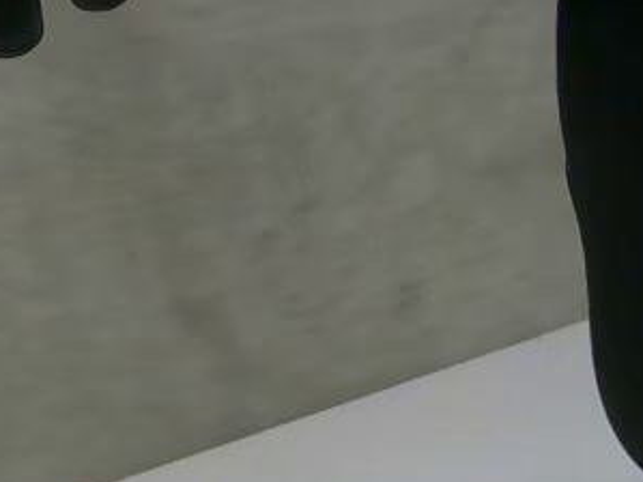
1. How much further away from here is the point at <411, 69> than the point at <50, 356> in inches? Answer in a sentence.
It's 4.8 inches deeper.
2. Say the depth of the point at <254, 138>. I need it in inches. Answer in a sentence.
It's about 26.7 inches away.
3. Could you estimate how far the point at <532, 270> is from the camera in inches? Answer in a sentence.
That's 31.0 inches.
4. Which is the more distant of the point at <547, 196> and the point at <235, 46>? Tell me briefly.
The point at <547, 196>, by depth.
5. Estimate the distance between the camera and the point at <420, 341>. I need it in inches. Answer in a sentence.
That's 29.1 inches.
